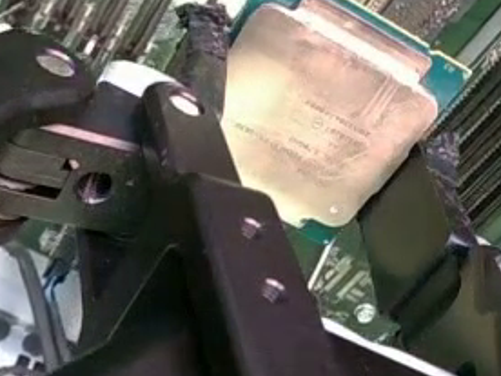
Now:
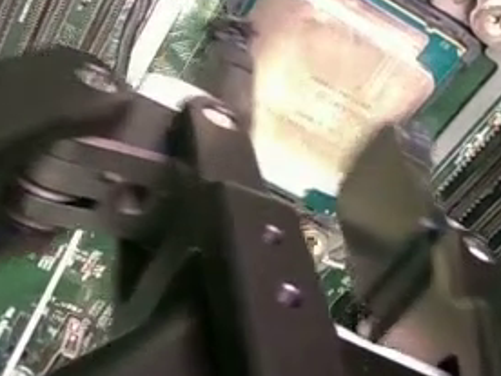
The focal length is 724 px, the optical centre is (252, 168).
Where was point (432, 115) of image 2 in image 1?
[467, 20]
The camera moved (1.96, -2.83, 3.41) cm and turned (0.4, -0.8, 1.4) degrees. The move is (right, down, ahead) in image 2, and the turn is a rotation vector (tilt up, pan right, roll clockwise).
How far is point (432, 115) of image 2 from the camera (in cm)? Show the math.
Match in image 1: (467, 20)
Lens distortion: small
Corrected for the turn = (467, 20) rotated by (-0.4, 0.8, -1.4) degrees = (474, 19)
Disparity in y = 19 - 115 = -96 px
Pixels from centre = 19 - 168 = -149 px
Depth = (focal length · move down - pixels from centre · move ahead) / disparity = (724 · (-2.83) - (-149) · 3.41) / (-96) = (-2048.92 - (-508.09)) / (-96) = -1540.83 / (-96) = 16.1 cm
